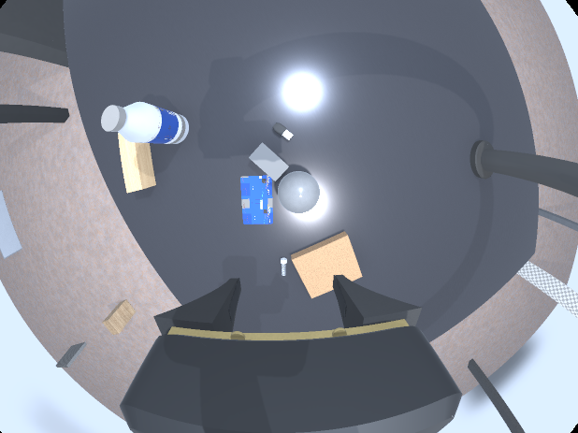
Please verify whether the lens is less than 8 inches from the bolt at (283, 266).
no
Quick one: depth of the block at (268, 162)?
13.0 inches
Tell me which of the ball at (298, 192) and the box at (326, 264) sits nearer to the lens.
the ball
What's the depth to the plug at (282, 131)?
13.3 inches
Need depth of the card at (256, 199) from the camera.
15.0 inches
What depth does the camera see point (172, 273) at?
16.3 inches
